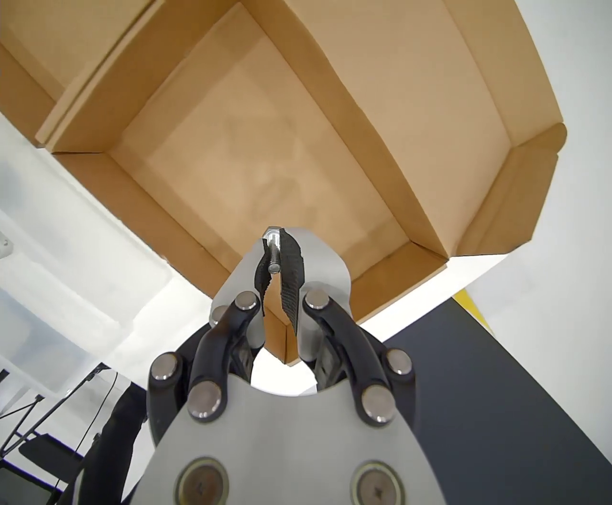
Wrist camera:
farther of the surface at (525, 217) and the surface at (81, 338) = surface at (81, 338)
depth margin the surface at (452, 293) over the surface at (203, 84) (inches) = 4
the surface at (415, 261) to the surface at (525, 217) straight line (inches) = 4
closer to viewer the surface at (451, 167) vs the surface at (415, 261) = surface at (451, 167)
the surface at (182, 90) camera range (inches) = 9
